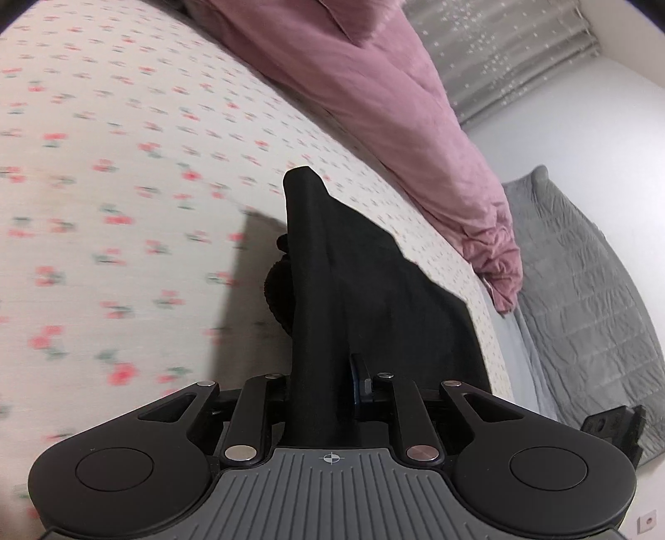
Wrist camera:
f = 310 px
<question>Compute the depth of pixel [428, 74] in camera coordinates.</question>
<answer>Approximately 22.0 inches</answer>
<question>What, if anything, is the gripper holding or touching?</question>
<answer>The gripper is touching a piece of black cloth, which stands up between its fingers.</answer>
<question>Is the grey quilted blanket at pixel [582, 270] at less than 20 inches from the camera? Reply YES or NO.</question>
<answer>NO</answer>
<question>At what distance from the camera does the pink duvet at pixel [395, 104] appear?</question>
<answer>Approximately 18.4 inches</answer>
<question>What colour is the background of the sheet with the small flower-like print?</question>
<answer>Off-white or cream</answer>
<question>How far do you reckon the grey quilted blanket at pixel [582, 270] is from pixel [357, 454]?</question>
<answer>Approximately 63.8 inches</answer>
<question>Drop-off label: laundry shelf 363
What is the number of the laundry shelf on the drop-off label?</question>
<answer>The laundry shelf number is 363.</answer>
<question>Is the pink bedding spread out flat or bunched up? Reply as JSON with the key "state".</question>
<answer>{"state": "bunched up"}</answer>
